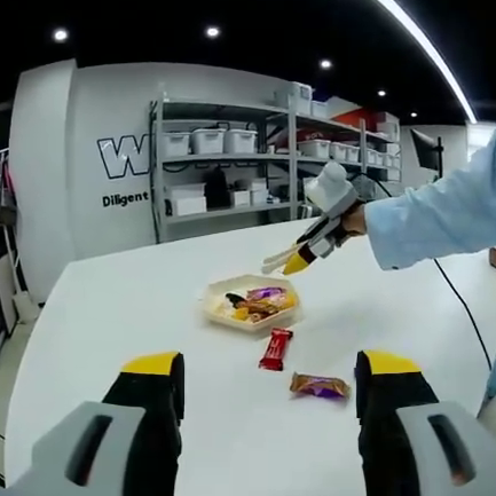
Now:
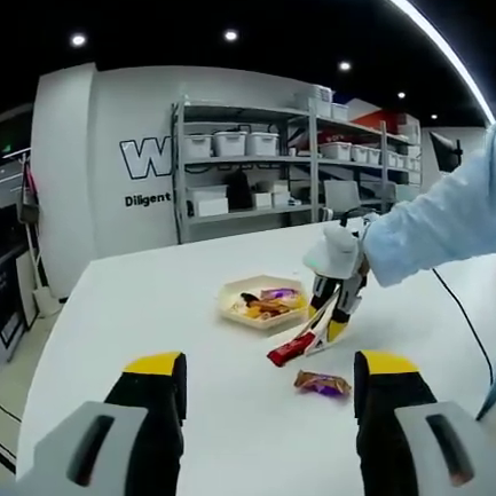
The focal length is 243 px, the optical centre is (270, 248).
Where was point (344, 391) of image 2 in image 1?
[343, 392]
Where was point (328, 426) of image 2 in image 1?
[326, 429]
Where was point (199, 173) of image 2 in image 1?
[177, 172]
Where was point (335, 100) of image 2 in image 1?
[314, 97]
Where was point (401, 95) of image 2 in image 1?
[381, 93]
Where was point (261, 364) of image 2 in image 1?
[253, 368]
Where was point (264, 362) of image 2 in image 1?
[255, 365]
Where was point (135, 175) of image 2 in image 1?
[113, 175]
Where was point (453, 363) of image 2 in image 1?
[450, 358]
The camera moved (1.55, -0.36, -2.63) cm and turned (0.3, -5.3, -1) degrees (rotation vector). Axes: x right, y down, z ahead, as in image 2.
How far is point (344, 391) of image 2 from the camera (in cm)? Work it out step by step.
Same point in image 1: (343, 392)
Lens distortion: too large to triangulate
Depth by eye ≈ 28.2 cm
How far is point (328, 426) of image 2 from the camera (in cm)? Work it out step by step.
Same point in image 1: (326, 429)
Lens distortion: too large to triangulate
Depth by eye ≈ 24.0 cm
